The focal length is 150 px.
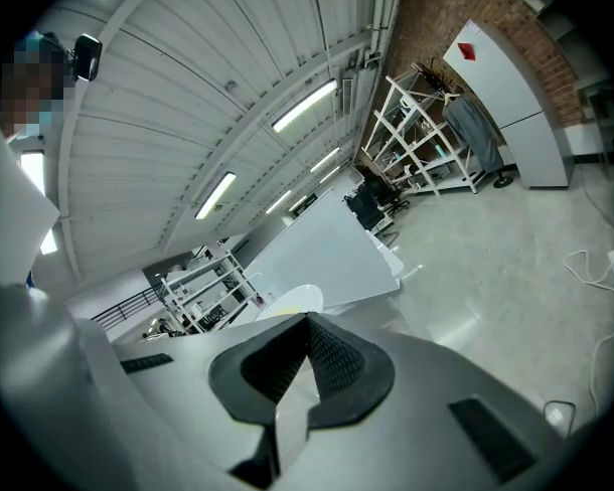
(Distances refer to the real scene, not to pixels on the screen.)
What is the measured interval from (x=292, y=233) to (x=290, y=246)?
3.7 cm

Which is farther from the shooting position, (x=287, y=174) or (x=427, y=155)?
(x=287, y=174)

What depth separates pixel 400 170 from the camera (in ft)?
10.69

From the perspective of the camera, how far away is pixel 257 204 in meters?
4.40

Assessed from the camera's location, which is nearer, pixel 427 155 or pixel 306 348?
pixel 306 348

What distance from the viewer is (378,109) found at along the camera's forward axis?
8.407 feet

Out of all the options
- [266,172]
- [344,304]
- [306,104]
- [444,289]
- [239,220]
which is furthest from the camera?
[239,220]

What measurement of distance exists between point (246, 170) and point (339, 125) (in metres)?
2.62

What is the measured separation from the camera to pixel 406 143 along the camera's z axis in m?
2.06

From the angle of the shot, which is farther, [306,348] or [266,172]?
[266,172]

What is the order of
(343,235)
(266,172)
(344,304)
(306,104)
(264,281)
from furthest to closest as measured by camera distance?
(266,172) > (306,104) > (264,281) > (344,304) > (343,235)

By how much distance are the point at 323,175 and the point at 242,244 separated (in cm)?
318.5

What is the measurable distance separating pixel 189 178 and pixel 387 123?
137.53 inches

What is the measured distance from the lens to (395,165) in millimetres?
3260

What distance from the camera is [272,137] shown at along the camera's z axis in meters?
2.48

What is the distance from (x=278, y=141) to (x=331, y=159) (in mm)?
1906

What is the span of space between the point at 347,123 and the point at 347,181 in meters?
1.62

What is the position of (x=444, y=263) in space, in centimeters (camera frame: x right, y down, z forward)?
(123.4, 17.0, 109.3)

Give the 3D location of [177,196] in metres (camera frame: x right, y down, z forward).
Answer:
(-2.199, -0.809, 2.059)

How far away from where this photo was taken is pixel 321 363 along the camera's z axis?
8.5cm

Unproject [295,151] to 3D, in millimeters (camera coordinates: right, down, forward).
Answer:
(-287, -2304, 3351)

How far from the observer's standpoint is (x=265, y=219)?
172.49 inches

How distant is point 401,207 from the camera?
3.17 m
